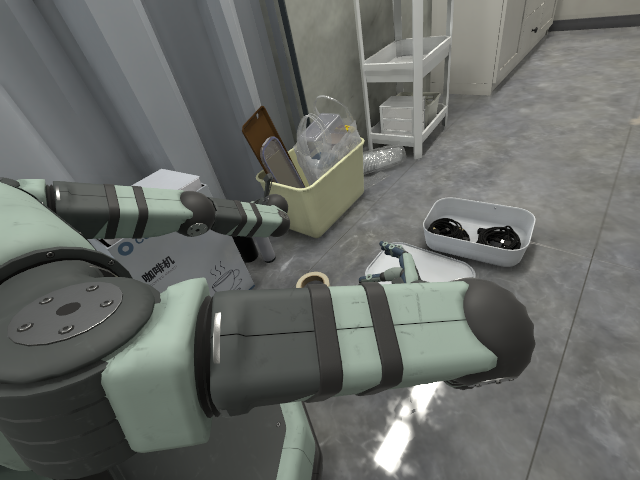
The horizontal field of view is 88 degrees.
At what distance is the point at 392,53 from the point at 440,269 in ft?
4.021

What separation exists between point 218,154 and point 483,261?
106.8 centimetres

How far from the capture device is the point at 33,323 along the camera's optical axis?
192mm

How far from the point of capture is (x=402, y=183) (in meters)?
1.491

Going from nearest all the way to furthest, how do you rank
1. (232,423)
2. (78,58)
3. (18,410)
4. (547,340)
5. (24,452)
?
(18,410), (24,452), (232,423), (547,340), (78,58)

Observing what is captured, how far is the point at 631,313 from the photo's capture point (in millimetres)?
844

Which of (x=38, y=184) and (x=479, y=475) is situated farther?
(x=479, y=475)

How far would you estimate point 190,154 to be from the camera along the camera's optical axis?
1.121 meters

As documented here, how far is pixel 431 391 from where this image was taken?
79.4cm

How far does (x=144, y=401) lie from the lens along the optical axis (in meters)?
0.188

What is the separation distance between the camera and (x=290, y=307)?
0.228 metres

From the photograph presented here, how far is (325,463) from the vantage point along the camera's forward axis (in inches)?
28.49

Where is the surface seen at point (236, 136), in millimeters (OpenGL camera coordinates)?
(-332, 412, -1314)

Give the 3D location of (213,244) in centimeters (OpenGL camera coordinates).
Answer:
(-31.7, -1.3, -98.4)

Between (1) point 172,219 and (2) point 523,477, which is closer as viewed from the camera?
(1) point 172,219

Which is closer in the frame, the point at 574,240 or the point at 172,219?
the point at 172,219

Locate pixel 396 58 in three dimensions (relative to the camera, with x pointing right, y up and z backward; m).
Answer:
(0.399, 0.947, -1.723)

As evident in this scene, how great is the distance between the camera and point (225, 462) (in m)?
0.537

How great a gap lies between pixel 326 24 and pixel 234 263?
1.042 metres

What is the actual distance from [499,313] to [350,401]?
659 millimetres

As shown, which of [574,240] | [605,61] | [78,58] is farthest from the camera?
[605,61]

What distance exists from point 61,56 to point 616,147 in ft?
6.594

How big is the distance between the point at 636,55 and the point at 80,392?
10.154 ft
